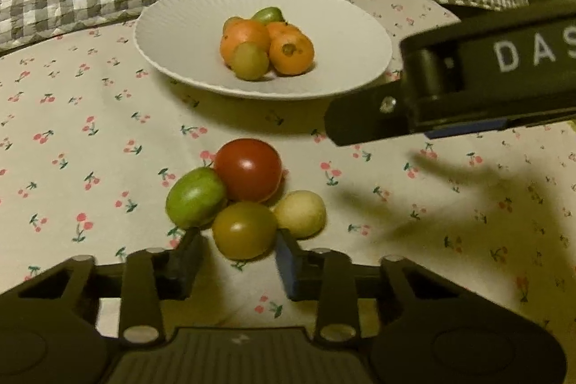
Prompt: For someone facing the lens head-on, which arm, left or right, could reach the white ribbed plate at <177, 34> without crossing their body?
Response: right

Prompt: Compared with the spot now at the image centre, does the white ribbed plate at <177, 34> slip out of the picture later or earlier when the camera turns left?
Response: later

